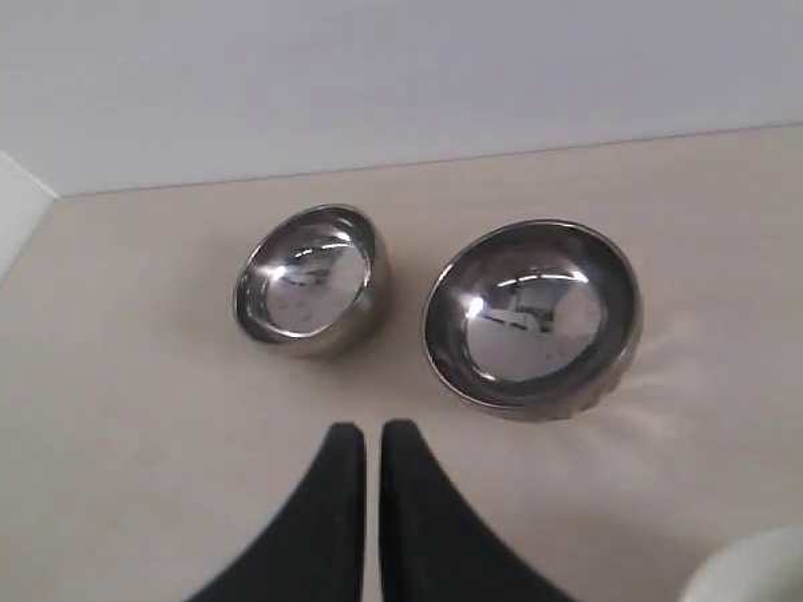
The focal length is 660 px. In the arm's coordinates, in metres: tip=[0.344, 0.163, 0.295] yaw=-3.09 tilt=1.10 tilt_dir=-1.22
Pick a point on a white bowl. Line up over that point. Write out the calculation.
White bowl: pixel (744, 594)
Where the gripper would land: below the image
Gap right in the image: about 0.051 m
Gap up in the image: about 0.035 m
Image right, in the arm's axes = (cos(yaw), sin(yaw)) = (cos(-3.09), sin(-3.09)) = (-0.999, -0.052)
Image up, in the arm's axes = (-sin(yaw), cos(yaw)) = (0.052, -0.999)
Move = gap right * image right + gap up * image up = 0.051 * (-0.999, -0.052) + 0.035 * (0.052, -0.999) = (-0.049, -0.038) m
Goal = tip + move = (0.344, 0.163) + (-0.049, -0.038) = (0.295, 0.125) m
Length of the move = sqrt((-0.049)^2 + (-0.038)^2) = 0.062 m
Lined up to begin with (within 0.02 m)? 0.062 >= 0.02, so no
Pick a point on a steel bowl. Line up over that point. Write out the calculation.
Steel bowl: pixel (533, 315)
Where the gripper would land: below the image
Gap right in the image: about -0.023 m
Gap up in the image: about 0.217 m
Image right, in the arm's axes = (cos(yaw), sin(yaw)) = (cos(-3.09), sin(-3.09)) = (-0.999, -0.052)
Image up, in the arm's axes = (-sin(yaw), cos(yaw)) = (0.052, -0.999)
Move = gap right * image right + gap up * image up = -0.023 * (-0.999, -0.052) + 0.217 * (0.052, -0.999) = (0.034, -0.216) m
Goal = tip + move = (0.344, 0.163) + (0.034, -0.216) = (0.378, -0.053) m
Length of the move = sqrt(0.034^2 + (-0.216)^2) = 0.219 m
Lined up to begin with (within 0.02 m)? 0.219 >= 0.02, so no
